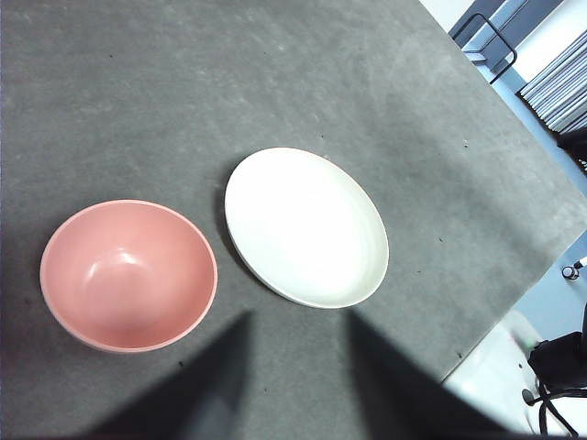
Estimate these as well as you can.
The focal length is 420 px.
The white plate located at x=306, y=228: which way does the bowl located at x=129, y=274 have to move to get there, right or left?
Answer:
right
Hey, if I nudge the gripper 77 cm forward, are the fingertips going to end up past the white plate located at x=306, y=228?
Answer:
Yes
